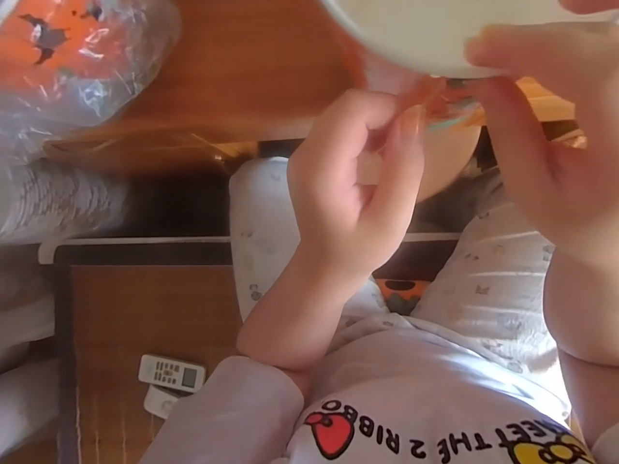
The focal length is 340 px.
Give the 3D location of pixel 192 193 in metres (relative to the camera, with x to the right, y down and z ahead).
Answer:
(-0.429, -0.141, 1.242)

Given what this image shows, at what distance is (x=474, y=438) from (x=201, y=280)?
0.54 metres

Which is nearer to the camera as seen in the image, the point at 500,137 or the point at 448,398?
the point at 500,137

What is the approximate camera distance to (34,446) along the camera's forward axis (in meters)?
1.29

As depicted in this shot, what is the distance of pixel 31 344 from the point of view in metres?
1.06

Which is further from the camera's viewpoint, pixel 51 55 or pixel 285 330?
pixel 285 330

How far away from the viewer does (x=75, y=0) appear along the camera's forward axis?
0.22 metres

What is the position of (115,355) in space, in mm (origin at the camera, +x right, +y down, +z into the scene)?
(-390, 247, 683)

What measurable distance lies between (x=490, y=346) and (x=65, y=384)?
2.644 ft

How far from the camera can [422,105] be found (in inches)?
6.29

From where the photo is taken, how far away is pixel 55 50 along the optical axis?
227 millimetres

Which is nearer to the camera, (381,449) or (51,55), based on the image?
(51,55)

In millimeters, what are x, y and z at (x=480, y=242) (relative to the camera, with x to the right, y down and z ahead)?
(256, 16, 507)

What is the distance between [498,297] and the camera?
46.9 centimetres

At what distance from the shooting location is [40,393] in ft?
2.90

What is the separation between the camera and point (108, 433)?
694 mm

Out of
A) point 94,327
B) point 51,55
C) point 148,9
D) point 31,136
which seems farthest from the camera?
point 94,327

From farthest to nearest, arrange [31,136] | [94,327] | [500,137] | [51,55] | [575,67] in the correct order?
[94,327], [31,136], [51,55], [500,137], [575,67]

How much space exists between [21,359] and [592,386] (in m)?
1.35

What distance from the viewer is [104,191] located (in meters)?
0.74

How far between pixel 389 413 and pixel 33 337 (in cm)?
78.5

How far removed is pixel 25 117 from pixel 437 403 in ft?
1.42

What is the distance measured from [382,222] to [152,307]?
25.22 inches
